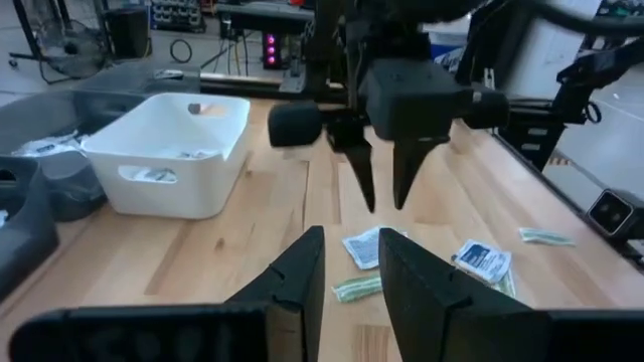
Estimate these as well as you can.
1. Suppose the dark bin at (27,230) gets nudged to the left in the picture; would it end up more centred?
(A) no
(B) yes
(A) no
2. Does the right half of the photo contain less or more of the white packet at (484,260) than the left half?
(A) more
(B) less
(A) more
